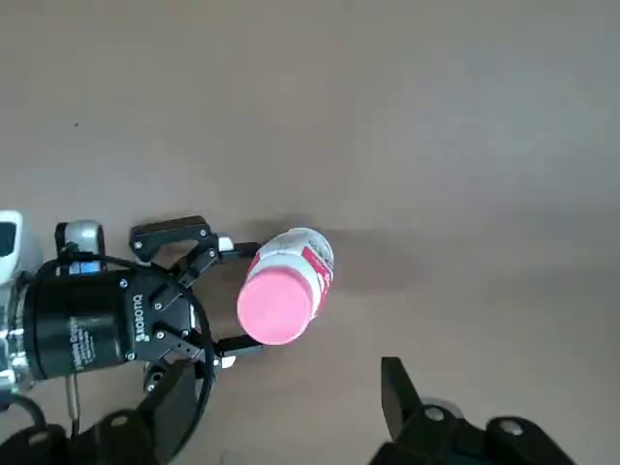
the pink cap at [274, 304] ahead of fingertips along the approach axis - 4.0 centimetres
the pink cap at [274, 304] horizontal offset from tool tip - left: 1.1 centimetres
